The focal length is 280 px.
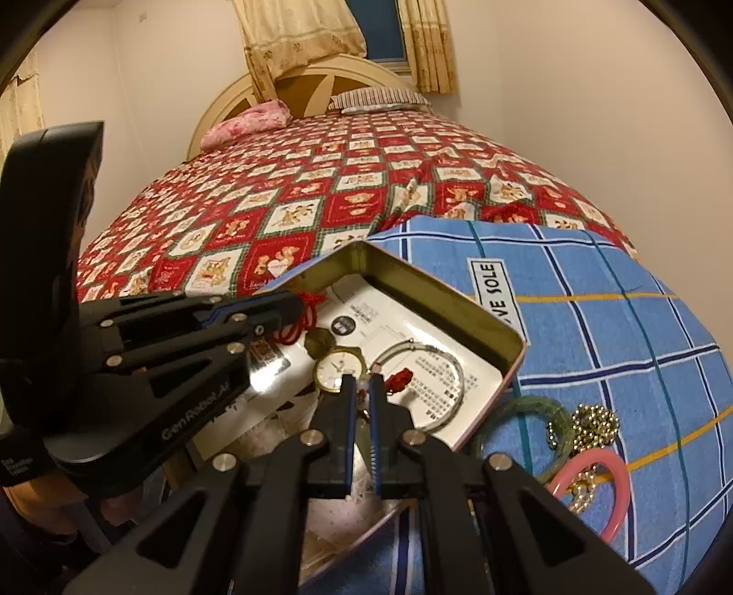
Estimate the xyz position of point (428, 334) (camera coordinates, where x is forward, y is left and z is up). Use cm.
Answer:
(19.8, -5.1, -1.6)

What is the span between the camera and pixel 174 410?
68mm

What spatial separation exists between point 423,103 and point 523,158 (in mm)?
1134

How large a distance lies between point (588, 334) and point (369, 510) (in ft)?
0.696

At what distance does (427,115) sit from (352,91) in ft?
1.841

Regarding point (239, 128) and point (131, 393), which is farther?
point (239, 128)

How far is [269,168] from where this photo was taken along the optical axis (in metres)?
0.685

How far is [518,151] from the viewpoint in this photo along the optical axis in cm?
159.3

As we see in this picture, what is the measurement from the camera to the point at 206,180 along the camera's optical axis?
763 millimetres

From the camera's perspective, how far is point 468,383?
169mm

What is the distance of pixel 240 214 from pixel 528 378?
0.462 metres

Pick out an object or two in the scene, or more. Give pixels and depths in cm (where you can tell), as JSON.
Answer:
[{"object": "green bangle", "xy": [549, 412]}, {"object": "open gold tin", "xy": [440, 298], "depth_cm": 18.5}, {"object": "red cord", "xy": [310, 308]}, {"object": "silver bangle", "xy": [440, 371]}, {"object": "red-beaded charm", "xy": [399, 380]}, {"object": "blue cloth", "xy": [619, 330]}]

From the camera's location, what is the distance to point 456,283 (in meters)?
0.233

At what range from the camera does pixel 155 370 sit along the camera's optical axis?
0.261 ft

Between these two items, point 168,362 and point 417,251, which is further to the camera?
point 417,251

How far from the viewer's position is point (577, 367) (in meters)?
0.161

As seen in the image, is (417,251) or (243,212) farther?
(243,212)

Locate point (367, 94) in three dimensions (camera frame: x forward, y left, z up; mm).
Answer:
(1387, -63, 1389)
